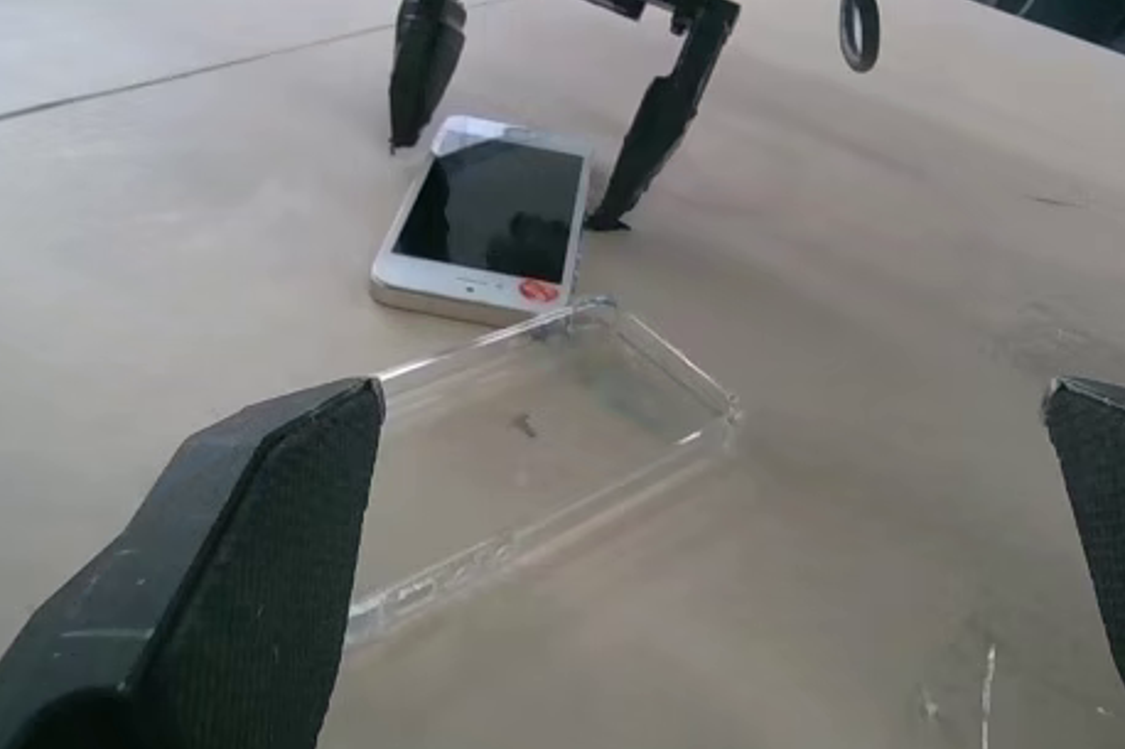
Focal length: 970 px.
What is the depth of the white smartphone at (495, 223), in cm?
27.6
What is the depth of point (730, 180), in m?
0.346
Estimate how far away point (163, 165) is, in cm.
26.9
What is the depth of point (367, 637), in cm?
16.6
